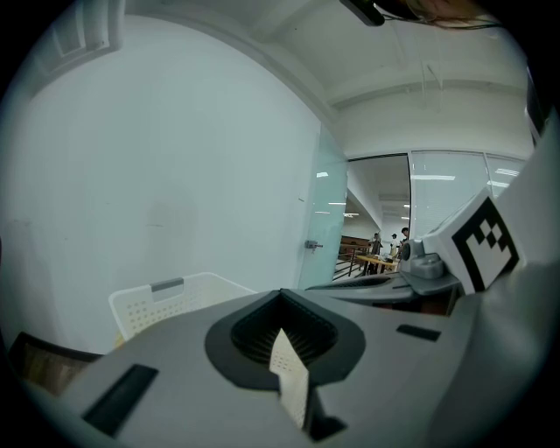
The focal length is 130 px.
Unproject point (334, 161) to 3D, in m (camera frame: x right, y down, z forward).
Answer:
(0.679, -0.792, 1.498)

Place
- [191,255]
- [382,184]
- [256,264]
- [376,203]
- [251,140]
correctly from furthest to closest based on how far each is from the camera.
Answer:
[376,203] > [382,184] > [256,264] > [251,140] > [191,255]

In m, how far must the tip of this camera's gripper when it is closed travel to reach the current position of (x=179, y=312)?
0.33

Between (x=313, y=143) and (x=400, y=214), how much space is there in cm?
549.4

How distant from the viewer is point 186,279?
0.879 ft

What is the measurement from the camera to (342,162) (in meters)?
1.66

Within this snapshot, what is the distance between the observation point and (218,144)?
26.46 inches

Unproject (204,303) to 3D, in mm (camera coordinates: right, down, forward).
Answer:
(-220, 228, 317)

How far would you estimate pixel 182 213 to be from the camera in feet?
1.96

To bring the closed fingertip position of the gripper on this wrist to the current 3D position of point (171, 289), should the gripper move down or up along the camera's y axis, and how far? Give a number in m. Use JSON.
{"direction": "down", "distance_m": 0.091}

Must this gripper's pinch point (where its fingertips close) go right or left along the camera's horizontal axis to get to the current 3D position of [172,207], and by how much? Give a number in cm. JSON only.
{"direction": "left", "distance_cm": 55.5}

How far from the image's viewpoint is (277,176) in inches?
39.95

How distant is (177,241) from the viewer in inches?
23.21

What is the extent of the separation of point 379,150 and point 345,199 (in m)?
0.90

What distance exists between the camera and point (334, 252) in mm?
1667

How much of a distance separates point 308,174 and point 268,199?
58.5 cm

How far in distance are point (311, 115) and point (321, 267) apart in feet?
5.81

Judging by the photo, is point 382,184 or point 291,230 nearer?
point 291,230

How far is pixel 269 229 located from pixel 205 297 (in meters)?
0.73

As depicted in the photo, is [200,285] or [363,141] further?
[363,141]

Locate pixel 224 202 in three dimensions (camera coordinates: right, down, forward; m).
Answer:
(-0.338, -0.131, 0.754)

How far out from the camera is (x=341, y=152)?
161.1cm

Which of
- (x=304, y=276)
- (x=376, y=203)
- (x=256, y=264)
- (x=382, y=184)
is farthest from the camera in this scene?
(x=376, y=203)

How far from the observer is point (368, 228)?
4.49 meters

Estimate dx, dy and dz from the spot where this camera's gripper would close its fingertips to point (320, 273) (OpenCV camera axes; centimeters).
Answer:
(45.8, 51.9, 133.7)

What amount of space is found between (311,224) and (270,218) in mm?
437

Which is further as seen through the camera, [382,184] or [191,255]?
[382,184]
